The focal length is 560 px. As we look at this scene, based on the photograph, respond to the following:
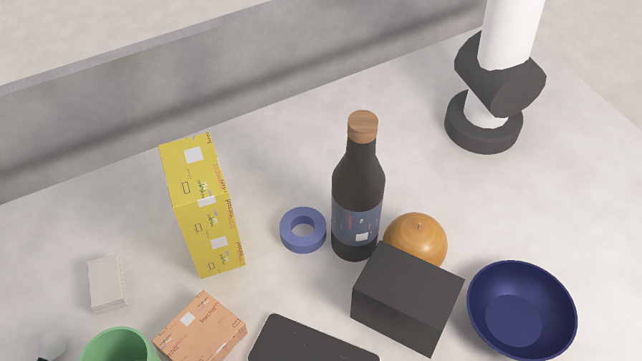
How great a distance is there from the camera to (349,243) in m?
0.677

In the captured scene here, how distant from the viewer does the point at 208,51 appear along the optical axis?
794 mm

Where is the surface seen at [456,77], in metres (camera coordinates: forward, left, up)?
(0.916, -0.223, 0.170)

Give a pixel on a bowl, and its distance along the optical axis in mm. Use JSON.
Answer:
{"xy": [521, 311], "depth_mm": 665}

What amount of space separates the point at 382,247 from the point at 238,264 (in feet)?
0.624

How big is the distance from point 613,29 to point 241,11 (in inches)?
74.34

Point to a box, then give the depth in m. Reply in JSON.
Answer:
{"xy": [200, 331], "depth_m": 0.625}

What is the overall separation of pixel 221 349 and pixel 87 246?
247mm

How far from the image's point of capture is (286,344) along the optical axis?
25.12 inches

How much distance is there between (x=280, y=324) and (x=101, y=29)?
189.9cm

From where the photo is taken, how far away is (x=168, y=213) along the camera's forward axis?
759mm

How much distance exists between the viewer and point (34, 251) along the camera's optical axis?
0.724 meters

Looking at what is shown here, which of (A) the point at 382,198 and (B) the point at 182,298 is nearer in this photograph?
(A) the point at 382,198

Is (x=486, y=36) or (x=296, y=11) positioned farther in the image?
(x=296, y=11)

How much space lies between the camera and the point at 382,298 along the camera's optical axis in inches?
23.38

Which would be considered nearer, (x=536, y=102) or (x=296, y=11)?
(x=296, y=11)

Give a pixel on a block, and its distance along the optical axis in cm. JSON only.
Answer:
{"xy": [107, 284], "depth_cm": 66.7}

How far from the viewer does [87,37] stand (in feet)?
7.083

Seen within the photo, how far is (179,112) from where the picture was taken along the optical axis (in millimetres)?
852

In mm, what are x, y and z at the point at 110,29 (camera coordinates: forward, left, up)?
(2190, 829, 598)
